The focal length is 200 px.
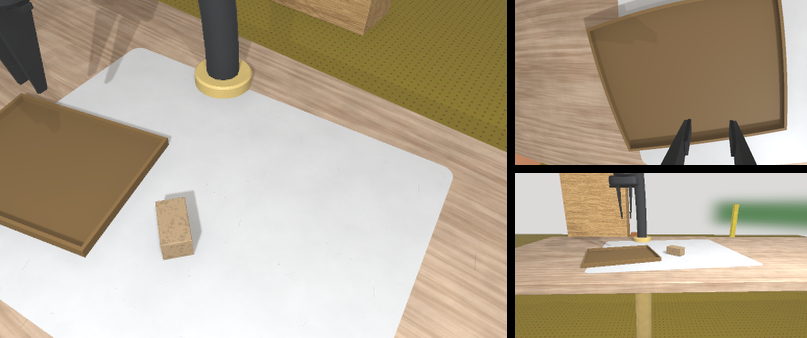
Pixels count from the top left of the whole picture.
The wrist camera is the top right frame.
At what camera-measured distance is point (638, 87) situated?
0.28 meters

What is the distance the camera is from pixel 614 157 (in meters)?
0.34

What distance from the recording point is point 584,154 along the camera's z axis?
350 millimetres

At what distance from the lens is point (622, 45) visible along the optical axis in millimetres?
260

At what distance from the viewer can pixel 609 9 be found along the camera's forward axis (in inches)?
9.92

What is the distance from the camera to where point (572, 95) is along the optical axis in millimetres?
310

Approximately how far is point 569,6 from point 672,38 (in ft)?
0.52

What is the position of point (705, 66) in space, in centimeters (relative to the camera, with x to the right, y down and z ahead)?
(5.5, -2.0, 24.6)

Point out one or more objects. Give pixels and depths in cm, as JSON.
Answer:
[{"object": "tray", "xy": [695, 68], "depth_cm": 24.9}]

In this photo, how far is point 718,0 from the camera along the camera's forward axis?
0.709 ft

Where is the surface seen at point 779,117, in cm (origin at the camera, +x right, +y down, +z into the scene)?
(16.3, 4.7, 24.4)

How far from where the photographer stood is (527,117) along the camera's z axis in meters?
0.36
